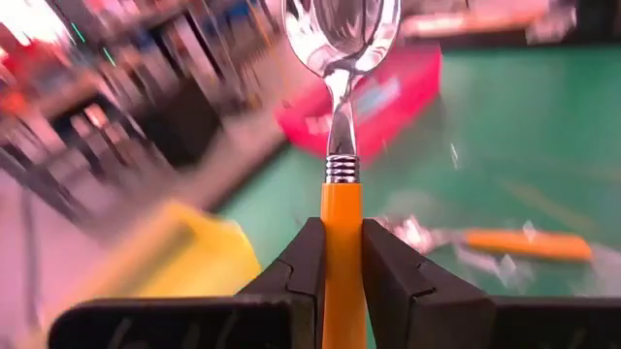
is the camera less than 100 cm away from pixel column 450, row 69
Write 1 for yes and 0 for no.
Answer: 1
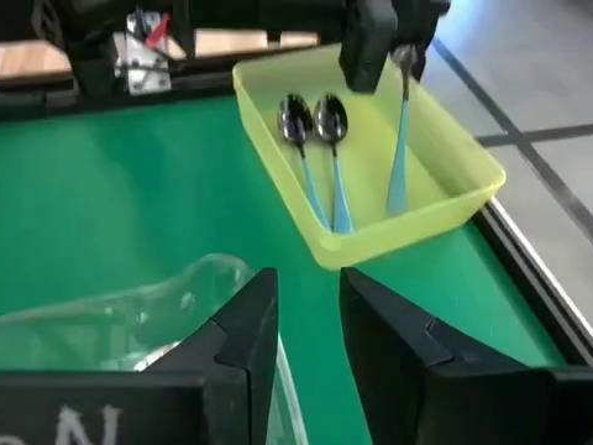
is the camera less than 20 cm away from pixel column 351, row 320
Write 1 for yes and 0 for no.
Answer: 1
